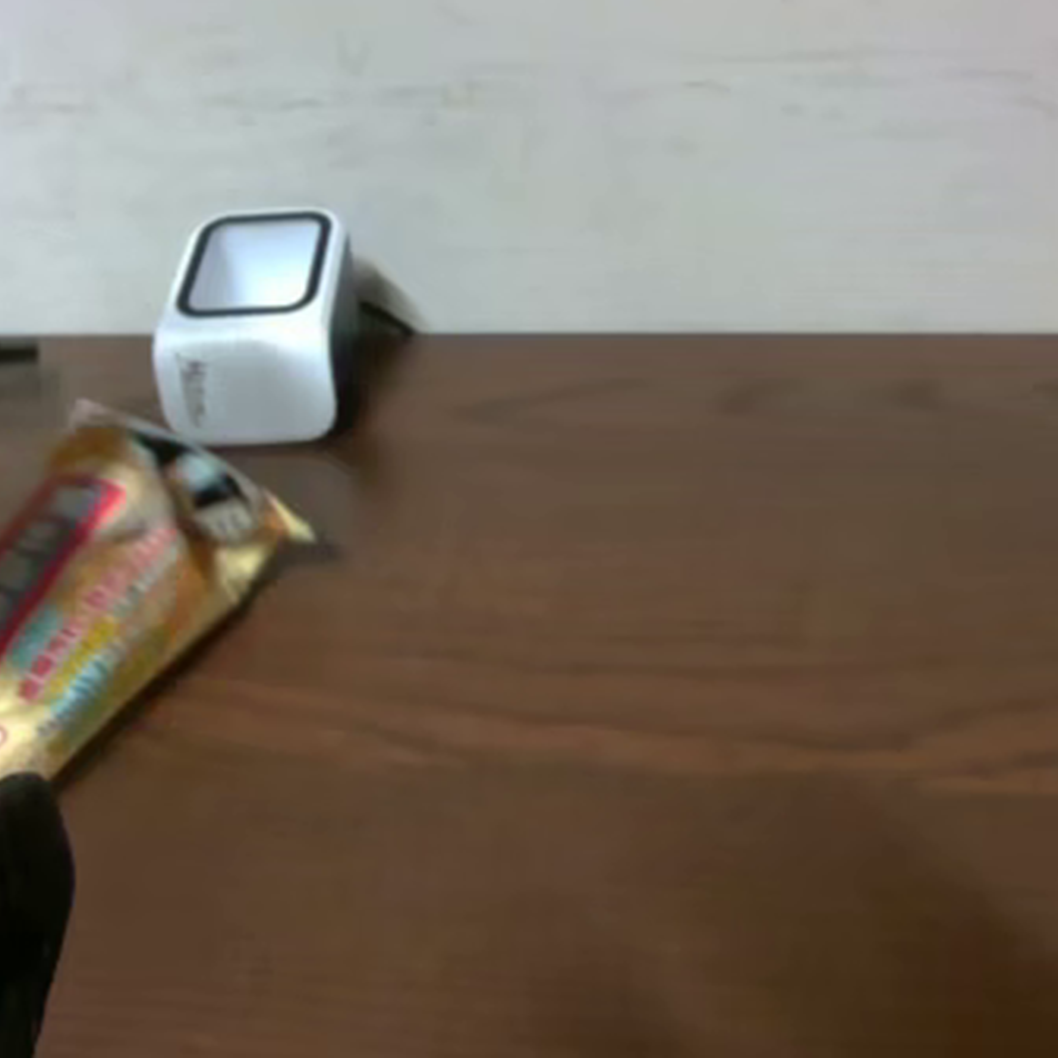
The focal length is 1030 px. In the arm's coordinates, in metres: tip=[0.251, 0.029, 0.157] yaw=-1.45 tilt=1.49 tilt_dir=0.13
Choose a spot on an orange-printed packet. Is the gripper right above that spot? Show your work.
Orange-printed packet: at (127, 555)
Going straight down, the gripper lands: below the image
Error right in the image ≈ -0.165 m
Error up in the image ≈ 0.236 m
Image right, in the arm's axes = (cos(yaw), sin(yaw)) = (cos(-1.45), sin(-1.45)) = (0.121, -0.993)
Image up, in the arm's axes = (-sin(yaw), cos(yaw)) = (0.993, 0.121)
Move = error right × image right + error up × image up = -0.165 × (0.121, -0.993) + 0.236 × (0.993, 0.121) = (0.214, 0.192) m
Target = tip + move = (0.251, 0.029) + (0.214, 0.192) = (0.465, 0.221) m
Length of the move = √(0.214² + 0.192²) = 0.288 m
Lined up (within 0.02 m)? 0.288 ≥ 0.02, so no
